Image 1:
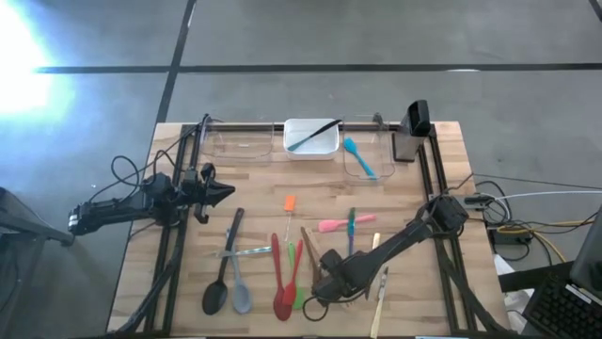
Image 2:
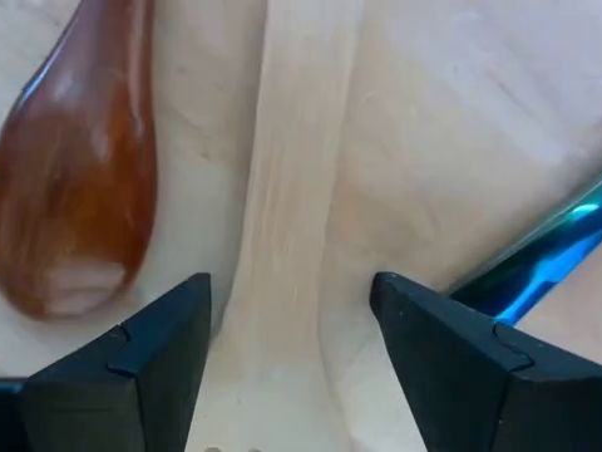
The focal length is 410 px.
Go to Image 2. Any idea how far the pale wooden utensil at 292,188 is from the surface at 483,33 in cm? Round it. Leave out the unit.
5
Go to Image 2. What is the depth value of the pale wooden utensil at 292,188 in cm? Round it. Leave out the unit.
10
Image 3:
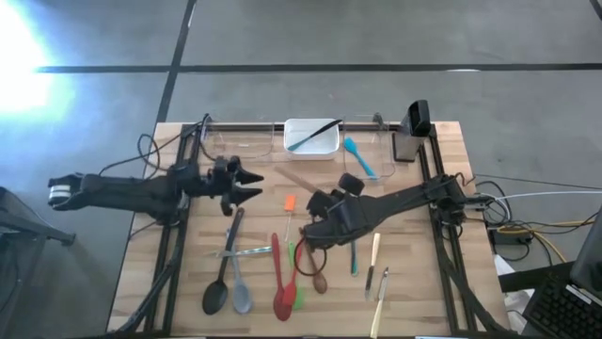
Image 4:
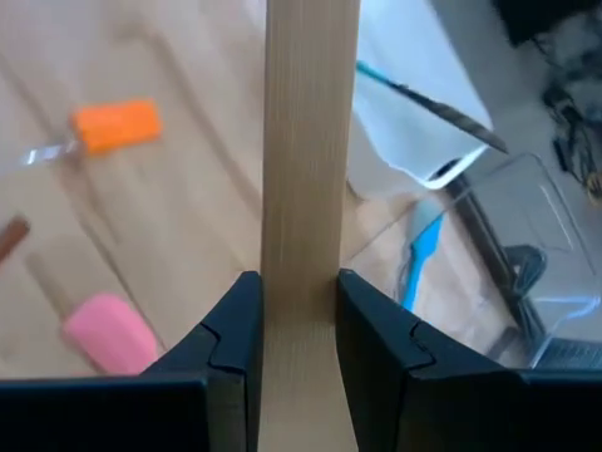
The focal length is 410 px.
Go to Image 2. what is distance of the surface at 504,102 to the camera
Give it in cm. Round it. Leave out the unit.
8
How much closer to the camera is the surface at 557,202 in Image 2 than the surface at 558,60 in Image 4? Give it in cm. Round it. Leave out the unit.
256
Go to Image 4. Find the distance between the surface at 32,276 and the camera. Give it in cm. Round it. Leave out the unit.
25
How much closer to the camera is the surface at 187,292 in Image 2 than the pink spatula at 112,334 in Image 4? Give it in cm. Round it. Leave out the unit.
18
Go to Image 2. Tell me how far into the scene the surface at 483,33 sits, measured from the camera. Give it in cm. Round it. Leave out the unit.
8
